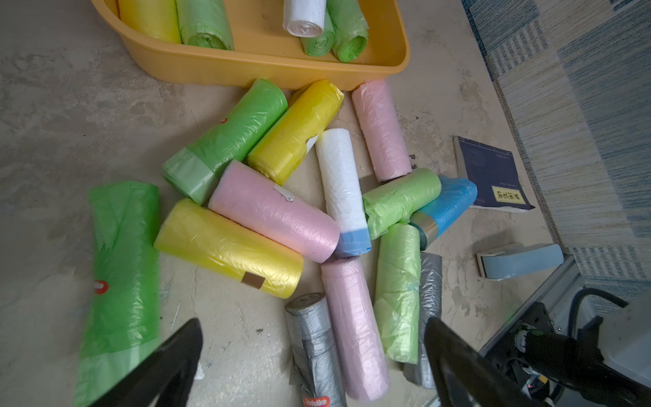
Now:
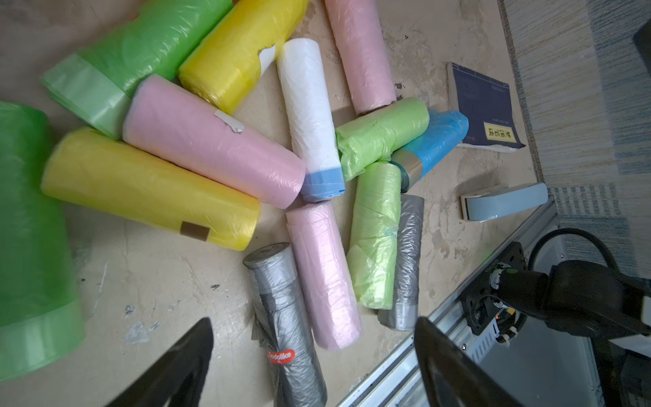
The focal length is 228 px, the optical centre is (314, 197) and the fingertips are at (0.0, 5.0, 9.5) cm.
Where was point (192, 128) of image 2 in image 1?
[258, 199]
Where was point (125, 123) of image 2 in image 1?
[213, 195]
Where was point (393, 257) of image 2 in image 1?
[416, 312]
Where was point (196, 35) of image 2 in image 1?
[262, 130]
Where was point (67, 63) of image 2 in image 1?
[180, 154]
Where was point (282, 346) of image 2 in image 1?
[319, 392]
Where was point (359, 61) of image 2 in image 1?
[380, 142]
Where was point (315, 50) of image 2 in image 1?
[347, 136]
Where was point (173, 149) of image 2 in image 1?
[242, 214]
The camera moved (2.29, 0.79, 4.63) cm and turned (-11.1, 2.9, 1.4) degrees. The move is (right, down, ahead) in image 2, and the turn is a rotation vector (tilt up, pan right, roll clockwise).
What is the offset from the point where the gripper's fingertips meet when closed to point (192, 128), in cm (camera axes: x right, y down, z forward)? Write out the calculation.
Match in image 1: (258, 199)
Lens distortion: small
Without the rotation = (258, 199) rotated by (11.1, -2.9, -1.4) degrees = (244, 156)
Parallax in x = 244 − 192 = 52 px
Pixels from centre = 244 − 314 = -70 px
Depth = (focal length × move right − pixels from centre × move ahead) / parallax = (228 × 2.29 − (-70) × 4.63) / 52 = (522.12 − (-324.1)) / 52 = 846.22 / 52 = 16.3 cm
Right of the camera ≈ -8.7 cm
Down from the camera ≈ -4.6 cm
Offset = (right, down, depth) − fingertips = (-8.7, -4.6, 16.3) − (0.0, 5.0, 9.5) = (-8.7, -9.6, 6.8) cm
Is that point where the fingertips would close? no
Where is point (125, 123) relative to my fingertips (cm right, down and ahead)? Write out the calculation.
Match in image 1: (213, 195)
Lens distortion: small
Without the rotation = (213, 195) rotated by (11.1, -2.9, -1.4) degrees = (196, 152)
Parallax in x = 196 − 125 = 71 px
Pixels from centre = 196 − 314 = -118 px
Depth = (focal length × move right − pixels from centre × move ahead) / parallax = (228 × 2.29 − (-118) × 4.63) / 71 = (522.12 − (-546.34)) / 71 = 1068.46 / 71 = 15.0 cm
Right of the camera ≈ -12.4 cm
Down from the camera ≈ -4.6 cm
Offset = (right, down, depth) − fingertips = (-12.4, -4.6, 15.0) − (0.0, 5.0, 9.5) = (-12.4, -9.6, 5.5) cm
Is that point where the fingertips would close? no
